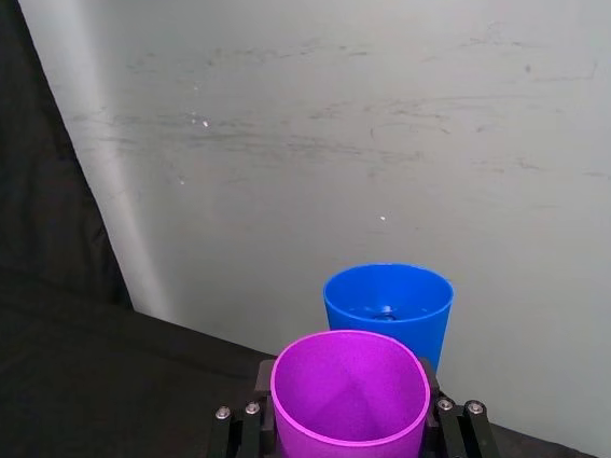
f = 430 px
The distance from the spot at pixel [149, 46] to the purple cup at [350, 408] is 29.5 inches.
Measured point to point, the spot at pixel [168, 448] and the spot at pixel [330, 414] are 10.2 inches apart.
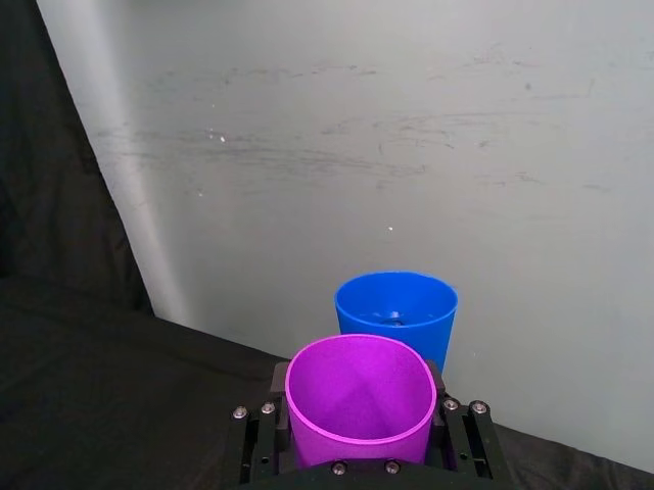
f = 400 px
The distance from the spot at pixel [608, 178] to the spot at pixel [115, 253] is 34.4 inches.
Measured point to point, the spot at pixel [136, 459] and the spot at pixel [171, 475] are 1.5 inches apart.
